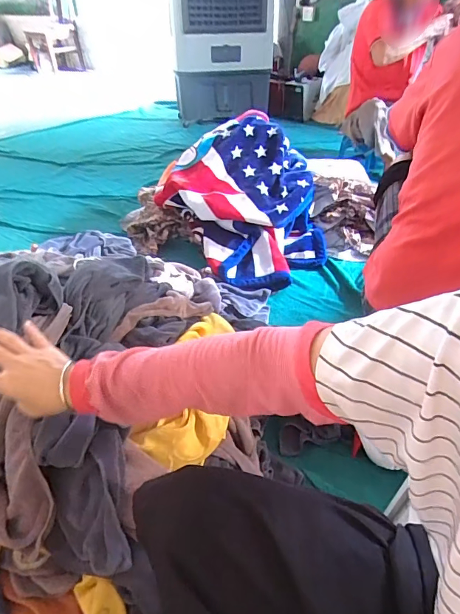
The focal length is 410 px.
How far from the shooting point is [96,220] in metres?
1.70

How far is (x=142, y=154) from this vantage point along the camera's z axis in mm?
2368

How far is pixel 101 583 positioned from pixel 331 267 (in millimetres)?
1077

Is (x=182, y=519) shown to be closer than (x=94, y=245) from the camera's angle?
Yes

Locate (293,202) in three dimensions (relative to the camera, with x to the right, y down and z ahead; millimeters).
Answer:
(213, -349, 1386)

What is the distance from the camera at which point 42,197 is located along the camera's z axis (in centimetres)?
189.1

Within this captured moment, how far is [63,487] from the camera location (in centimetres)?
52.8

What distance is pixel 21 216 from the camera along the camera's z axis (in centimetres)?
173.4

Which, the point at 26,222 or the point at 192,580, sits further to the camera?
the point at 26,222

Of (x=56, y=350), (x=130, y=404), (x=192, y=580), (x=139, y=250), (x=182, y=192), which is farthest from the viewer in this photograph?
(x=139, y=250)

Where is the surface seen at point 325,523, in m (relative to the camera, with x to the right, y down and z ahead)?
(0.091, 0.206, 0.386)

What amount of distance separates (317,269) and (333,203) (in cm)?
27.0

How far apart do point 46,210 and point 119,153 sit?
2.476 ft

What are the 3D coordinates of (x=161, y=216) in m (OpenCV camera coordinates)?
(-0.251, -0.329, 1.529)

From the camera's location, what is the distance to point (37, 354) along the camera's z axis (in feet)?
1.62

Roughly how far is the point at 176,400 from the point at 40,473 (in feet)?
0.74

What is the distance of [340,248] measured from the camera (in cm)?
142.9

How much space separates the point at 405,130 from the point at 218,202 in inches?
27.46

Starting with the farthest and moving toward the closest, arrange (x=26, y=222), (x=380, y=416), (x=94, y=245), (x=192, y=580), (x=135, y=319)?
(x=26, y=222), (x=94, y=245), (x=135, y=319), (x=192, y=580), (x=380, y=416)

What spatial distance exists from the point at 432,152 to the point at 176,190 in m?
0.98

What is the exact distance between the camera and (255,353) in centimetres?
38.1

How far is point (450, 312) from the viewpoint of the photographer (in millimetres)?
229

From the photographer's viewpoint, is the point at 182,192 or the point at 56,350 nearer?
the point at 56,350
